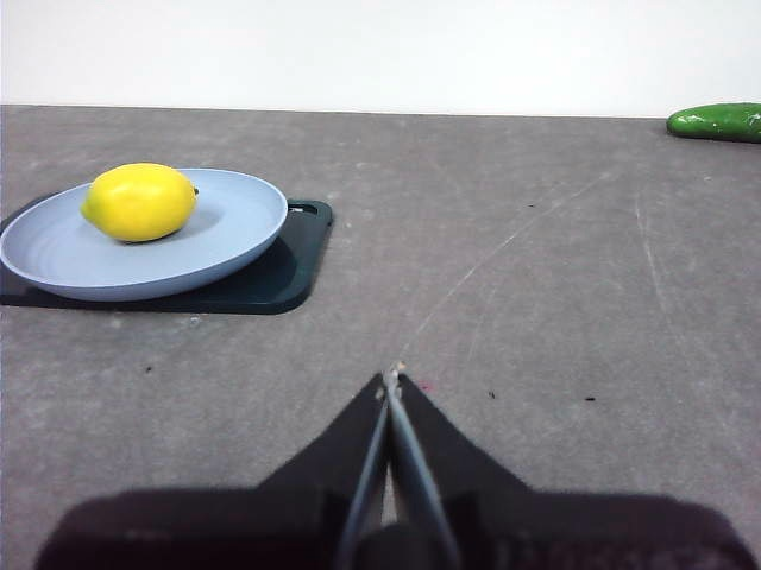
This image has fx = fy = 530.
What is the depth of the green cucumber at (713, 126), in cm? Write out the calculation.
True size: about 4.1 cm
Opposite edges: (713, 105), (713, 139)
Size in pixels = 139 - 105 = 34 px
Depth = focal length * true size / size in pixels = 530 * 4.1 / 34 = 63.9 cm
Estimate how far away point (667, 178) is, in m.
0.543
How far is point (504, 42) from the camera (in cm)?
68.1
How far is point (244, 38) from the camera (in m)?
0.696
